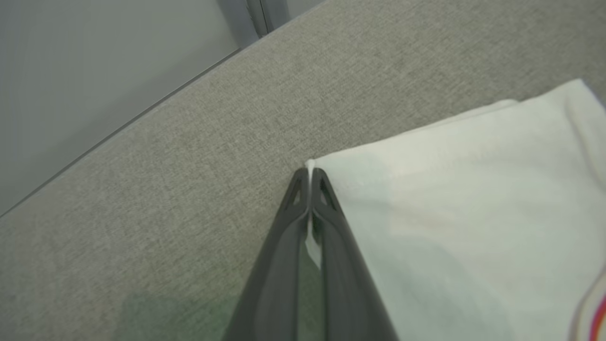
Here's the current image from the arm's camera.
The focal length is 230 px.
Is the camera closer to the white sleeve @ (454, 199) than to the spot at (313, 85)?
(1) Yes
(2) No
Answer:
1
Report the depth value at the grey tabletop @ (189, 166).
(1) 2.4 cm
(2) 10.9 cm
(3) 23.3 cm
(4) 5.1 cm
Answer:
2
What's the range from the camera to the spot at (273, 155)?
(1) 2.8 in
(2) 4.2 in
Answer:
2
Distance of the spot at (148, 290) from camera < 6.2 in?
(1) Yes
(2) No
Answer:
1
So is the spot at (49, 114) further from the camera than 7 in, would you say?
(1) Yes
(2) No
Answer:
1
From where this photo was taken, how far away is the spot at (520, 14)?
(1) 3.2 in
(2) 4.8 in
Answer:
2
